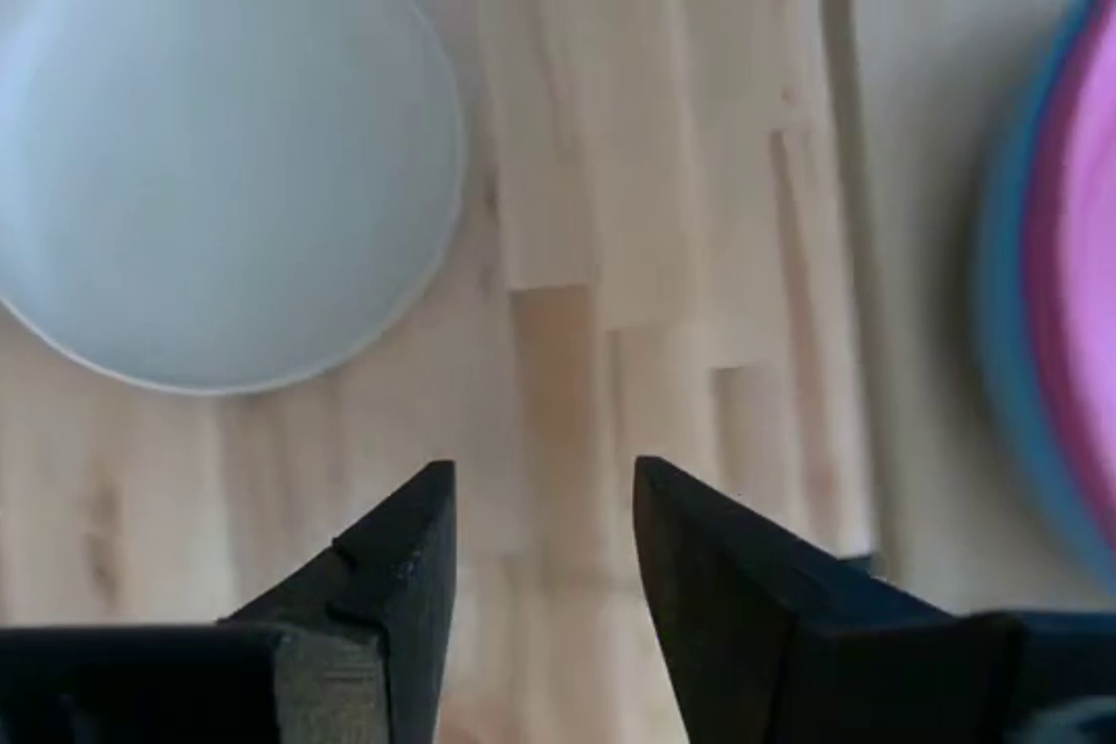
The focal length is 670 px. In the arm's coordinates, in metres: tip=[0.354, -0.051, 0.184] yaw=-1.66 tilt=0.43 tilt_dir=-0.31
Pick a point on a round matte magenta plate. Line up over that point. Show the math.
Round matte magenta plate: at (1081, 215)
Going straight down, the gripper lands at: (466, 440)
Gap right in the image ≈ 0.114 m
Gap up in the image ≈ 0.051 m
Image right, in the arm's axes = (cos(yaw), sin(yaw)) = (cos(-1.66), sin(-1.66)) = (-0.089, -0.996)
Image up, in the arm's axes = (-sin(yaw), cos(yaw)) = (0.996, -0.089)
Move = gap right × image right + gap up × image up = 0.114 × (-0.089, -0.996) + 0.051 × (0.996, -0.089) = (0.041, -0.118) m
New position = tip + move = (0.354, -0.051) + (0.041, -0.118) = (0.395, -0.169) m
Length of the move = √(0.041² + (-0.118)²) = 0.125 m
Already lined up (within 0.02 m)? 0.125 ≥ 0.02, so no
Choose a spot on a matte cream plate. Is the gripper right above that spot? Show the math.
Matte cream plate: at (199, 151)
Going straight down, the gripper lands at: (466, 440)
Gap right in the image ≈ -0.118 m
Gap up in the image ≈ 0.126 m
Image right, in the arm's axes = (cos(yaw), sin(yaw)) = (cos(-1.66), sin(-1.66)) = (-0.089, -0.996)
Image up, in the arm's axes = (-sin(yaw), cos(yaw)) = (0.996, -0.089)
Move = gap right × image right + gap up × image up = -0.118 × (-0.089, -0.996) + 0.126 × (0.996, -0.089) = (0.136, 0.106) m
New position = tip + move = (0.354, -0.051) + (0.136, 0.106) = (0.490, 0.055) m
Length of the move = √(0.136² + 0.106²) = 0.172 m
Lined up (within 0.02 m)? 0.172 ≥ 0.02, so no
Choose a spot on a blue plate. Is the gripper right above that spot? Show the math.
Blue plate: at (1007, 360)
Going straight down, the gripper lands at: (466, 440)
Gap right in the image ≈ 0.104 m
Gap up in the image ≈ 0.022 m
Image right, in the arm's axes = (cos(yaw), sin(yaw)) = (cos(-1.66), sin(-1.66)) = (-0.089, -0.996)
Image up, in the arm's axes = (-sin(yaw), cos(yaw)) = (0.996, -0.089)
Move = gap right × image right + gap up × image up = 0.104 × (-0.089, -0.996) + 0.022 × (0.996, -0.089) = (0.013, -0.106) m
New position = tip + move = (0.354, -0.051) + (0.013, -0.106) = (0.367, -0.157) m
Length of the move = √(0.013² + (-0.106)²) = 0.107 m
Lined up (within 0.02 m)? 0.107 ≥ 0.02, so no
